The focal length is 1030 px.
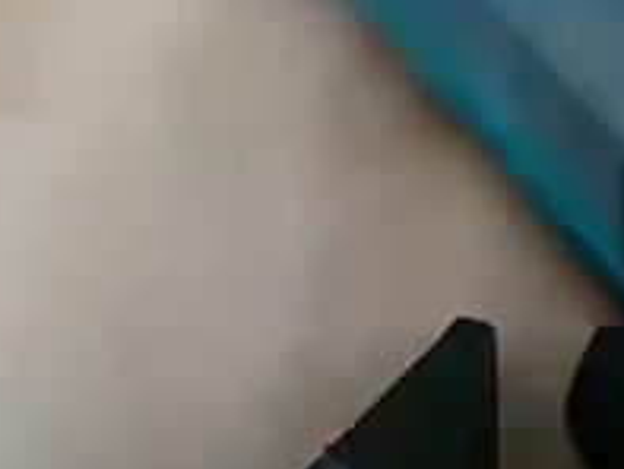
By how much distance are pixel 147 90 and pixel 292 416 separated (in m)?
0.043

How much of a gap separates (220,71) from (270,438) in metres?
0.044

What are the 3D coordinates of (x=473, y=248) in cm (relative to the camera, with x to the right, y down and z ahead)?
(1.9, 0.2, 11.6)

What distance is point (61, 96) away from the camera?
0.125 m

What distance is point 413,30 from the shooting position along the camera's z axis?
0.403ft

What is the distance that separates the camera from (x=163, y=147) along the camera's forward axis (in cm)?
12.2

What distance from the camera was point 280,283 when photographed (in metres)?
0.117

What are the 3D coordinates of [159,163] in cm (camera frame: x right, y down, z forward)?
(-1.7, -0.8, 12.2)

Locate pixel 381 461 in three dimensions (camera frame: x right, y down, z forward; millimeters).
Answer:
(5, 16, 73)

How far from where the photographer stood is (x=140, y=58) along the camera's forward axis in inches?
4.93

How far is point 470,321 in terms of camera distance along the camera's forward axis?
0.341 ft

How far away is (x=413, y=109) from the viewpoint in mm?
121

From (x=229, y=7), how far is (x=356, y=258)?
0.114ft

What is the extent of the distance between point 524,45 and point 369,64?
19mm

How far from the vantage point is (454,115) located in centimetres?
12.0

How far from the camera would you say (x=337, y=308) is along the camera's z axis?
115 millimetres
